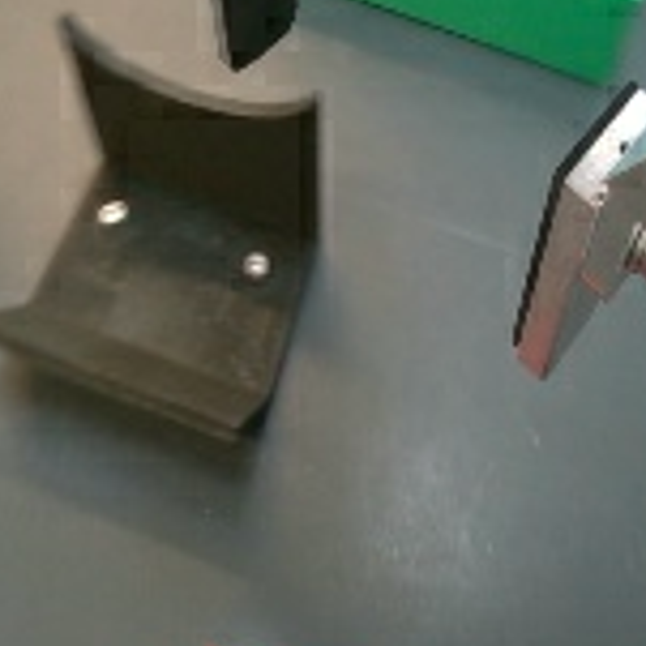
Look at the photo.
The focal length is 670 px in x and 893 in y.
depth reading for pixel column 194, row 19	404 millimeters
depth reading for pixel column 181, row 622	266 millimeters
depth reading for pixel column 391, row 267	331 millimeters
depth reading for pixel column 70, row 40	298 millimeters
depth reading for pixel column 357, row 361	311 millimeters
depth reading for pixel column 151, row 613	267 millimeters
